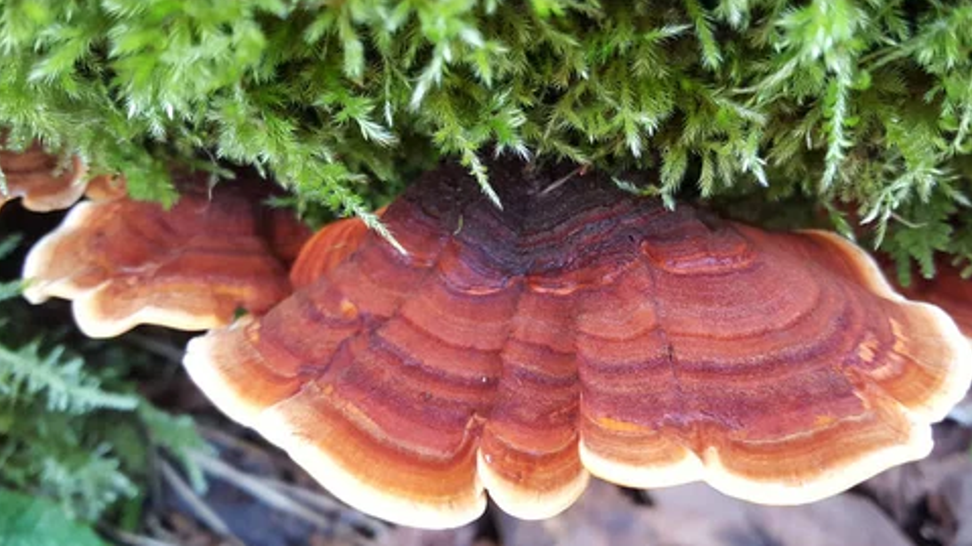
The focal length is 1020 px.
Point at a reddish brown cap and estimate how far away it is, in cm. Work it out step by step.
Pixel: (581, 358)
Opposite edges: (191, 352), (970, 358)
Apparent span = sqrt((970 - 191)**2 + (358 - 352)**2) = 779 px
Actual span ~ 7.3 cm
Depth = focal length * actual span / apparent span = 1020 * 7.3 / 779 = 9.6 cm
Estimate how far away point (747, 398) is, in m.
0.09
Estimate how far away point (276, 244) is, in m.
0.12
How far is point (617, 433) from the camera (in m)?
0.09
